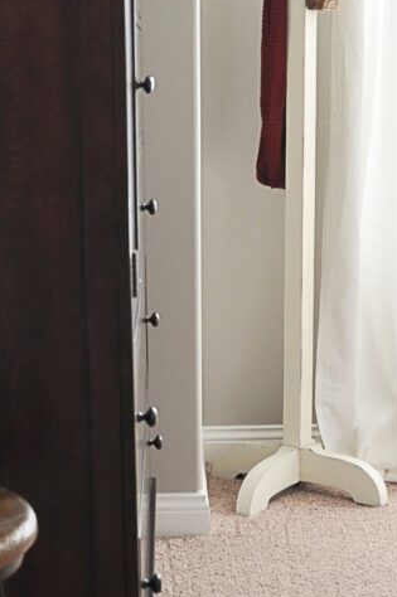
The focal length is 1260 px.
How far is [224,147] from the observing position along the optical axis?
3731mm

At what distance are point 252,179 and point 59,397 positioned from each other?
2077 millimetres

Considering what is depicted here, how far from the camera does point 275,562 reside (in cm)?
303

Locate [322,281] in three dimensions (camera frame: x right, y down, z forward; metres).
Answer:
(0.36, -0.05, 3.68)

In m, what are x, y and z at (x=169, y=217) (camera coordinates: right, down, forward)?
(-0.07, -0.20, 3.06)

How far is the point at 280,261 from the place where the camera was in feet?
12.4

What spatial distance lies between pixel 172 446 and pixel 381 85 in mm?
1246

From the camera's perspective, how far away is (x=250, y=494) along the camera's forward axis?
3.37 meters

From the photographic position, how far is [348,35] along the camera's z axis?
356 centimetres

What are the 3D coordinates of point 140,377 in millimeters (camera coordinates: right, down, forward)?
(-101, 137, 2227)

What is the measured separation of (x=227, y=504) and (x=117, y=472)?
1.73 m

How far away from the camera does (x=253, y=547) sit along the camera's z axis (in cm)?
313

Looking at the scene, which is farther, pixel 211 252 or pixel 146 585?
pixel 211 252

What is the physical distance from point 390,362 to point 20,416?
212 cm

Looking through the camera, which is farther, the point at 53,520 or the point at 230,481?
the point at 230,481

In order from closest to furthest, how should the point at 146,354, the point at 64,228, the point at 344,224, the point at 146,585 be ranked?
the point at 64,228, the point at 146,585, the point at 146,354, the point at 344,224

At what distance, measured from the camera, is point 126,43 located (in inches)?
67.0

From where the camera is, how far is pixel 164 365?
10.2 ft

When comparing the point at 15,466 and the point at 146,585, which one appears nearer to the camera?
the point at 15,466

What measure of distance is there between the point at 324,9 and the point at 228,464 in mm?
1321

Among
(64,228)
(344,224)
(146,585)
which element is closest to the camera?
(64,228)

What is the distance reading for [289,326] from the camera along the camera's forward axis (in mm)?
3460

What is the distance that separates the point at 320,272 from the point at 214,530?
0.94m
